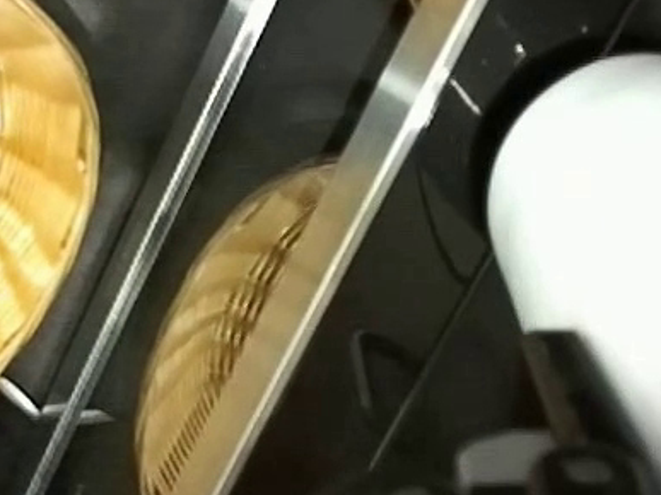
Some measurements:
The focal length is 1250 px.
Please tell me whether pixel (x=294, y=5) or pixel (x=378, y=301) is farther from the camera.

pixel (x=294, y=5)

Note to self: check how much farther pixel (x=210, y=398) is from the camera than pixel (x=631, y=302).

0.386 meters

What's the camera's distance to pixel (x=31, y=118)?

0.539 meters

